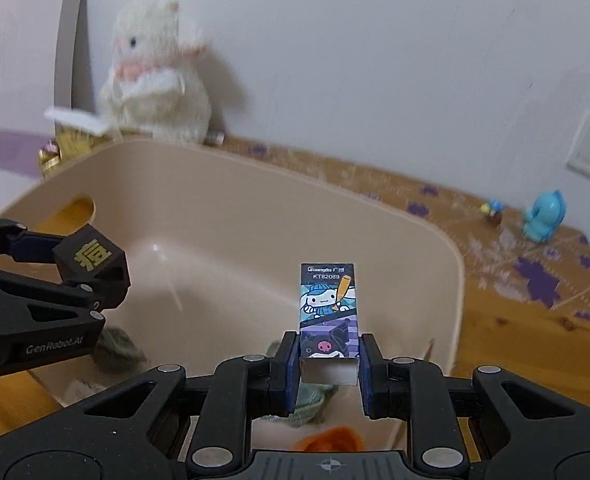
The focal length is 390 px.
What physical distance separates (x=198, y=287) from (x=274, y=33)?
34.4 cm

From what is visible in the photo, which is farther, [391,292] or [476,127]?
[476,127]

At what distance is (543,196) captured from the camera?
41.3 centimetres

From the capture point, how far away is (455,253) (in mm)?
216

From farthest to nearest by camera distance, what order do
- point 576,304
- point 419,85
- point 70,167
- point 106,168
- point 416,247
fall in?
point 419,85
point 576,304
point 106,168
point 70,167
point 416,247

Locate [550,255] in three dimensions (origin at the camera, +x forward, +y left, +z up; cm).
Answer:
(41.4, -31.8, -1.7)

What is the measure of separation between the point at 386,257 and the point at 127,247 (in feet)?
0.79

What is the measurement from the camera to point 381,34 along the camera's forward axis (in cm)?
42.7

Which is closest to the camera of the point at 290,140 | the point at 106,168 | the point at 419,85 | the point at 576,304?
the point at 106,168

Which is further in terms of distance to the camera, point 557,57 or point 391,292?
point 557,57

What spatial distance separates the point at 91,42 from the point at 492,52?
0.62 m

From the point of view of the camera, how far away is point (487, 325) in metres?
0.33

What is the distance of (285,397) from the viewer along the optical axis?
3.60 inches

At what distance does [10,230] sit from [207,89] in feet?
1.36

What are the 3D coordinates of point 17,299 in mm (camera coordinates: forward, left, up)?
(122, 108, -21)

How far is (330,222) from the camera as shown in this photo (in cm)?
27.5

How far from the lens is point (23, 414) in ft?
0.74

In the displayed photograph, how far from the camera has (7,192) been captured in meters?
0.68

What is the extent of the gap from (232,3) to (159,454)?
53.9 cm

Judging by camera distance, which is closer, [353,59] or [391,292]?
[391,292]

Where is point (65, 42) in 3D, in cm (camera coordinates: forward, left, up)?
(50.4, 38.7, 32.5)

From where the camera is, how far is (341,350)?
0.410ft

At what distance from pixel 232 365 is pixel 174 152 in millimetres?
249
